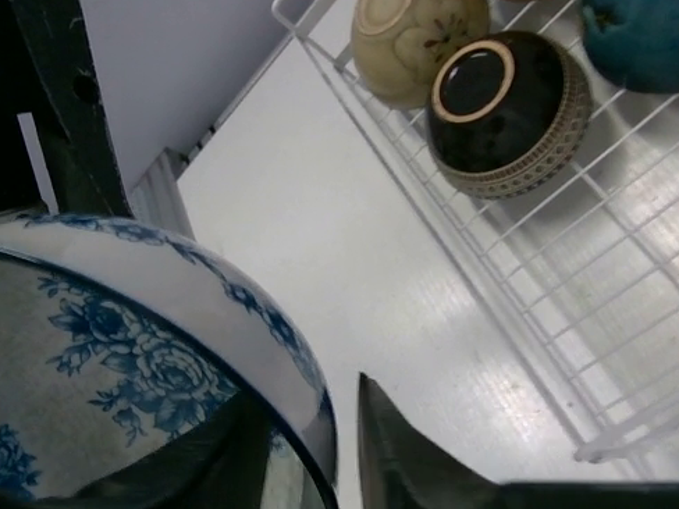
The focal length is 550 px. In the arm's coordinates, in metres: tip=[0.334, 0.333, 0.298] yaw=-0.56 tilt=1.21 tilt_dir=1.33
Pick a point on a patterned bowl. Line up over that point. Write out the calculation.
Patterned bowl: pixel (96, 331)
Spot straight below the gripper: (597, 421)
Offset right in the picture ≈ -0.049 m
Offset up in the picture ≈ 0.016 m
Picture right, in the arm's axes = (cos(yaw), sin(yaw)) = (cos(-0.56), sin(-0.56)) = (0.847, -0.531)
Picture up, in the arm's axes = (-sin(yaw), cos(yaw)) = (0.531, 0.847)
Move = offset right × picture right + offset up × picture up = -0.049 × (0.847, -0.531) + 0.016 × (0.531, 0.847) = (-0.033, 0.040) m
Goal = tip + move = (0.334, 0.333) + (-0.033, 0.040) = (0.301, 0.373) m
Distance to move = √((-0.033)² + 0.040²) = 0.052 m
Lined up before moving (within 0.02 m)? 0.052 ≥ 0.02, so no
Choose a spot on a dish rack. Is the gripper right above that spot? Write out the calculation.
Dish rack: pixel (619, 274)
Spot straight below the gripper: (597, 421)
Offset right in the picture ≈ 0.024 m
Offset up in the picture ≈ 0.098 m
Picture right, in the arm's axes = (cos(yaw), sin(yaw)) = (cos(-0.56), sin(-0.56)) = (0.847, -0.531)
Picture up, in the arm's axes = (-sin(yaw), cos(yaw)) = (0.531, 0.847)
Move = offset right × picture right + offset up × picture up = 0.024 × (0.847, -0.531) + 0.098 × (0.531, 0.847) = (0.072, 0.070) m
Goal = tip + move = (0.334, 0.333) + (0.072, 0.070) = (0.406, 0.403) m
Distance to move = √(0.072² + 0.070²) = 0.100 m
Lined up (within 0.02 m)? 0.100 ≥ 0.02, so no
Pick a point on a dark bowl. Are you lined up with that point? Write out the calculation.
Dark bowl: pixel (508, 109)
Spot straight below the gripper: (597, 421)
Offset right in the picture ≈ -0.006 m
Offset up in the picture ≈ 0.183 m
Picture right, in the arm's axes = (cos(yaw), sin(yaw)) = (cos(-0.56), sin(-0.56)) = (0.847, -0.531)
Picture up, in the arm's axes = (-sin(yaw), cos(yaw)) = (0.531, 0.847)
Move = offset right × picture right + offset up × picture up = -0.006 × (0.847, -0.531) + 0.183 × (0.531, 0.847) = (0.092, 0.158) m
Goal = tip + move = (0.334, 0.333) + (0.092, 0.158) = (0.426, 0.491) m
Distance to move = √(0.092² + 0.158²) = 0.183 m
Lined up (within 0.02 m)? 0.183 ≥ 0.02, so no
